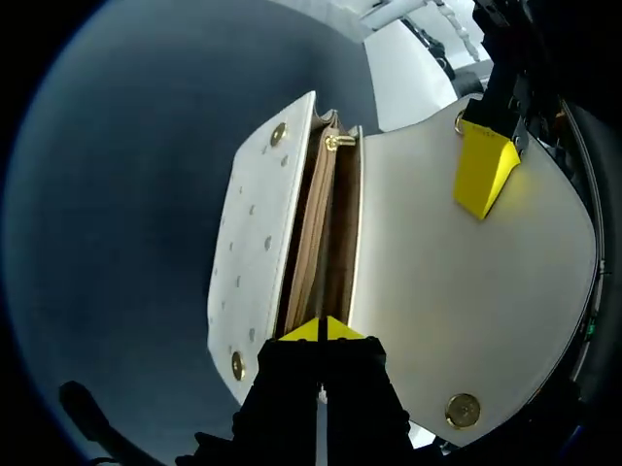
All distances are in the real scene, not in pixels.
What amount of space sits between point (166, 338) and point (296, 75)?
0.397 m

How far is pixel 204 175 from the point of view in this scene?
181mm

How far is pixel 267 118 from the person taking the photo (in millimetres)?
224

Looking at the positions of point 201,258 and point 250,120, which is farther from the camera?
point 250,120

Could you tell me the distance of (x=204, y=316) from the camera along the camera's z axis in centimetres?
17.7

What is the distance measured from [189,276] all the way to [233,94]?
0.221 m

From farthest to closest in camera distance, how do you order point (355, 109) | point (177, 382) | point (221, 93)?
1. point (355, 109)
2. point (221, 93)
3. point (177, 382)

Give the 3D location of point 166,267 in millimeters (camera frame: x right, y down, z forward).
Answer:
(-150, 26, 157)

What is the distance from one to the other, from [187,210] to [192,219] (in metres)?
0.012

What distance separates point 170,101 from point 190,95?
2.5 centimetres

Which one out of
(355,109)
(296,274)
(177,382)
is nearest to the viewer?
(296,274)

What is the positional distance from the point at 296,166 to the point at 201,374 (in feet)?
0.763

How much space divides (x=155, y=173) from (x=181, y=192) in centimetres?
3.7

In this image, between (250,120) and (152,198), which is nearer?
(152,198)

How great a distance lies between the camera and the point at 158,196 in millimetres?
152

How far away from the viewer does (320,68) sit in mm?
279

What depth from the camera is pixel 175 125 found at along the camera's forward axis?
0.508 feet

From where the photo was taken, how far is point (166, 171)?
155 mm

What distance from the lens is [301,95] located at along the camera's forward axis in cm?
25.5

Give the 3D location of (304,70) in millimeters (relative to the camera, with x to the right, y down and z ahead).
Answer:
(-28, -288, 259)

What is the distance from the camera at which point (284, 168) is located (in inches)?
4.42

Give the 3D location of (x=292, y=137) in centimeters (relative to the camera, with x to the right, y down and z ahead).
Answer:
(-1.8, -6.4, 11.5)

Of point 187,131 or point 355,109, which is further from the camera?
point 355,109
